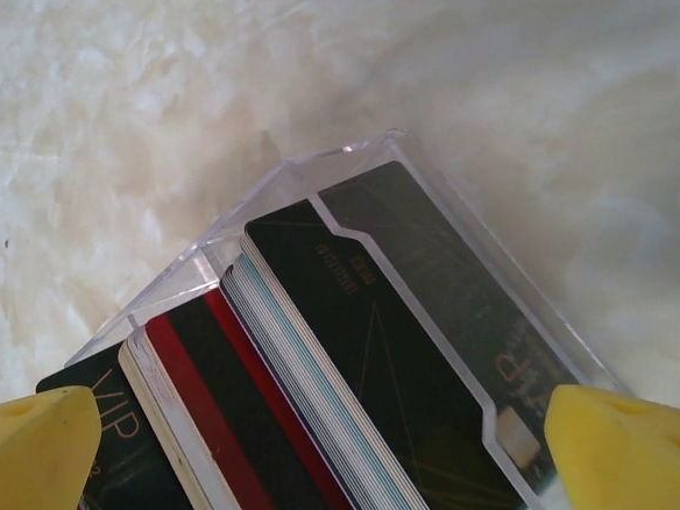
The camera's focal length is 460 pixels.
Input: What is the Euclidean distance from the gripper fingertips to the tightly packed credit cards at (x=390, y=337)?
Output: 2.3 cm
